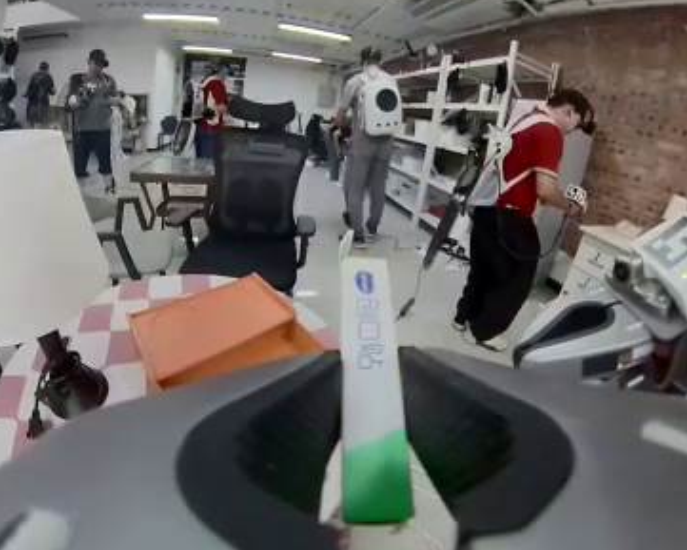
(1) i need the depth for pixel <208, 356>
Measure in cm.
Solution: 39.5 cm.
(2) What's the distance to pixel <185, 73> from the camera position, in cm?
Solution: 496.9 cm.
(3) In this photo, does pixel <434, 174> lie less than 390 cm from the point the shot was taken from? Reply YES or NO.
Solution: YES.
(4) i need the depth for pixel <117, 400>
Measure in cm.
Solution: 36.0 cm.
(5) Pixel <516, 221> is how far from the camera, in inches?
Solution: 46.4 in.
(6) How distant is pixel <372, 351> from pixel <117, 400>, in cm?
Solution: 45.1 cm.
